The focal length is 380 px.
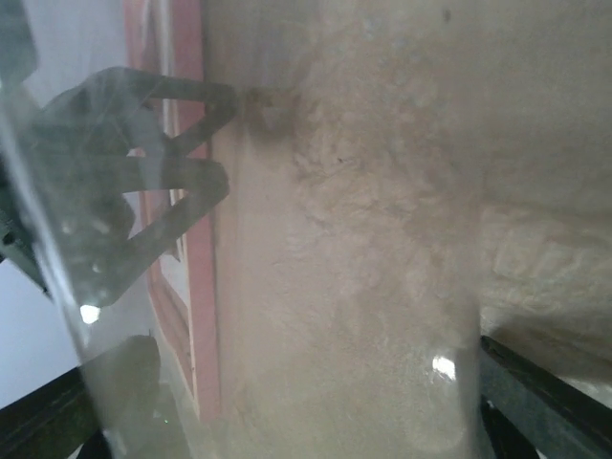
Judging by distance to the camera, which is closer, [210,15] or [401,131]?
[401,131]

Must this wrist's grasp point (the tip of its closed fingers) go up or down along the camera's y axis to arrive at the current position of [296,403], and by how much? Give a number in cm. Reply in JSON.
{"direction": "down", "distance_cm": 5.7}

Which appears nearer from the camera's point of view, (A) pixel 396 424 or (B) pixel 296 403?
(A) pixel 396 424

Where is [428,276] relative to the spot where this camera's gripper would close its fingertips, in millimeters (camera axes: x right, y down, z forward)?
(34, -19, 12)

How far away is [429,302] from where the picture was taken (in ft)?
0.353

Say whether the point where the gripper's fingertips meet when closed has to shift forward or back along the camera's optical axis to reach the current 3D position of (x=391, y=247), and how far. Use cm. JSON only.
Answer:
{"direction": "forward", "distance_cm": 2.4}

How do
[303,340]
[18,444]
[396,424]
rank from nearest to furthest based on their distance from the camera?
[18,444], [396,424], [303,340]

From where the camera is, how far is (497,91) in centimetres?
8.5

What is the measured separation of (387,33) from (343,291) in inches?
3.55

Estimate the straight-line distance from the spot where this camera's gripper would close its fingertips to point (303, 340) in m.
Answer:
0.085

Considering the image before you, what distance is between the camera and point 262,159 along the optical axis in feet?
0.660

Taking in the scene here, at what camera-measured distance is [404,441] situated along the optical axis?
122mm

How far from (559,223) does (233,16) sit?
0.212 meters

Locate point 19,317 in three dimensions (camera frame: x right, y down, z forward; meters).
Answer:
(-0.572, 0.180, 0.739)

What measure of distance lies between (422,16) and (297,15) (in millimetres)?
73

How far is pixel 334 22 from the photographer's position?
13.5 centimetres

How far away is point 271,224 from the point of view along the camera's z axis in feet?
0.652

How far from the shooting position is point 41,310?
0.756 m

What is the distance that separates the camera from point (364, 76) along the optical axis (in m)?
0.123

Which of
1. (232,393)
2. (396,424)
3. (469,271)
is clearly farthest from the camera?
(232,393)

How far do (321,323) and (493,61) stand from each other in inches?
4.58

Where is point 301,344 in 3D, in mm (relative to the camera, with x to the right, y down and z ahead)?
(-2, 57, 181)

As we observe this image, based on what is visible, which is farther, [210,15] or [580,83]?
[210,15]

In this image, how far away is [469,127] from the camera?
92mm

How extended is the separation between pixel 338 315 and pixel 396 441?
1.90 inches

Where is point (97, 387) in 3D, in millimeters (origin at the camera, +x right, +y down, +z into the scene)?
(-39, 30, 69)

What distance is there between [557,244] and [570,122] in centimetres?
2.4
